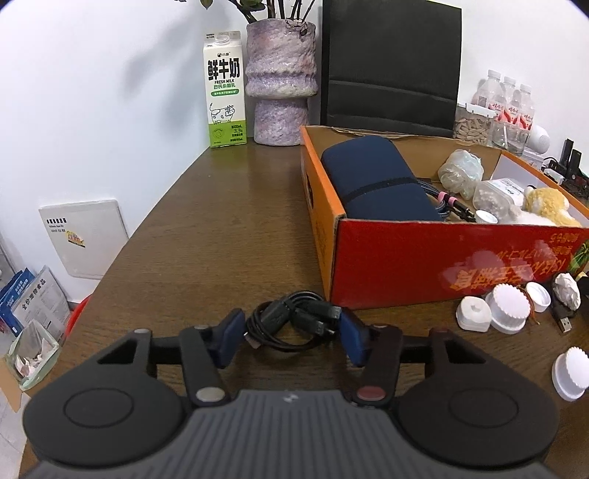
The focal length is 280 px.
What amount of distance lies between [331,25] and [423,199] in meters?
0.384

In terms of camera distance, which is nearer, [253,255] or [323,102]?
[253,255]

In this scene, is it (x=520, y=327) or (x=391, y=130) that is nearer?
(x=520, y=327)

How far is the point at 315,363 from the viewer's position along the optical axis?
149mm

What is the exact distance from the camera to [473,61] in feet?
1.429

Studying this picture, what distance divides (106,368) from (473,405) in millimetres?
97

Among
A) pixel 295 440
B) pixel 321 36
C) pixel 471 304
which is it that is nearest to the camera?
pixel 295 440

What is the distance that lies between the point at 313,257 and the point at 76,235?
0.950 m

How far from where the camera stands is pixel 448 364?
0.223 ft

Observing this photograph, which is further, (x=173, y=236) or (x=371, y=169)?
(x=173, y=236)

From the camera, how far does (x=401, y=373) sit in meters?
0.139

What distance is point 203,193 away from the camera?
13.13 inches

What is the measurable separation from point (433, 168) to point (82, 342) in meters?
0.451

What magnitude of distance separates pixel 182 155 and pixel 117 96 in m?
0.249

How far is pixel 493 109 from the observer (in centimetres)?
45.0

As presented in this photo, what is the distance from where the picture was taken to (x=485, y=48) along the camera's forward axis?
1.333 ft

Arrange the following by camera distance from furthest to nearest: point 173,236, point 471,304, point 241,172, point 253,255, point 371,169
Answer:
point 241,172
point 173,236
point 253,255
point 371,169
point 471,304

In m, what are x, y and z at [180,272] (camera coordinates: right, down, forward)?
(-0.092, 0.022, 0.214)

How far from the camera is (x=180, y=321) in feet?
0.566

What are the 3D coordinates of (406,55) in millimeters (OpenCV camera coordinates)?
(207, -343, 376)

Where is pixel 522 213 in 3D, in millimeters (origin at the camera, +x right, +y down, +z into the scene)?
(225, -32, 197)

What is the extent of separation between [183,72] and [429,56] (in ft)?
1.688

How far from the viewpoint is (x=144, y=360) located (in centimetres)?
7.3
